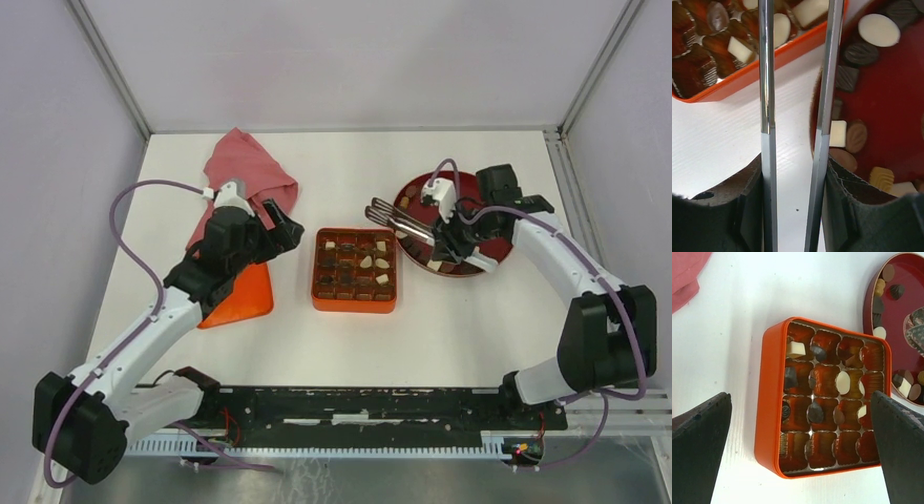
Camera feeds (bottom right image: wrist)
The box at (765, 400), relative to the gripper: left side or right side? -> Looks like left.
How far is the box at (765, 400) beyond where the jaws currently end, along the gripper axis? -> I'd say 78 millimeters.
